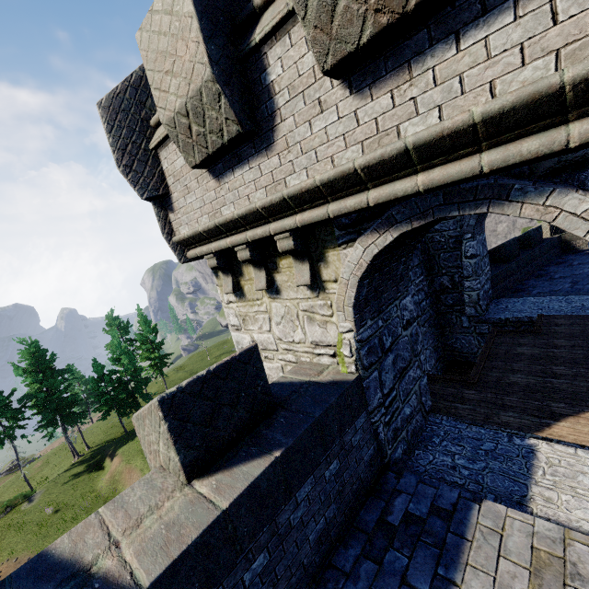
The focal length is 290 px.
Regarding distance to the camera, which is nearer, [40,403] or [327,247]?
[327,247]

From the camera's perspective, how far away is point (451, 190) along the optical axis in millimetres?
2967

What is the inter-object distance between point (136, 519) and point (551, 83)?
4.85m

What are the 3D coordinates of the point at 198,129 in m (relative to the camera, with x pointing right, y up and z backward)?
(-1.29, 2.22, -3.96)

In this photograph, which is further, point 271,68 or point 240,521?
point 271,68

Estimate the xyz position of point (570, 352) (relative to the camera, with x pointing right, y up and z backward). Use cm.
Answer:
(670, -142, -716)

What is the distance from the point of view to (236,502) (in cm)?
271

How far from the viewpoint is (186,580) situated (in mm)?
2338

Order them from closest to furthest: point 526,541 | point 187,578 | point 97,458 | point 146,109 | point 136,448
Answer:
point 187,578, point 526,541, point 146,109, point 136,448, point 97,458

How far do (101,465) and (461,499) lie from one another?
3463 centimetres

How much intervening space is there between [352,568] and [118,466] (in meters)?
29.8

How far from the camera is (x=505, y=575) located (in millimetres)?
3033

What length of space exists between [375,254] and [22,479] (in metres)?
47.7

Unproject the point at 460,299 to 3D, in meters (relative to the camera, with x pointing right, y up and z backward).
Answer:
(6.10, -0.19, -10.82)

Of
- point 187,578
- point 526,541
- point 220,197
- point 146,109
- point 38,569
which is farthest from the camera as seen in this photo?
point 146,109

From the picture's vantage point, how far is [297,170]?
3605 mm

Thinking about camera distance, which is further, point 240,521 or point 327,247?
point 327,247

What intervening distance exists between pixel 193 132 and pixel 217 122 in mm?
512

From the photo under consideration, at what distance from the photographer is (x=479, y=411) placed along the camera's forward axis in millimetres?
6004

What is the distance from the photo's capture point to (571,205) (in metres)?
2.44

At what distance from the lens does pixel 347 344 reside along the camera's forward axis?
14.2 ft

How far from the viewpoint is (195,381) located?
316 cm

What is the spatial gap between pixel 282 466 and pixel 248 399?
0.85m
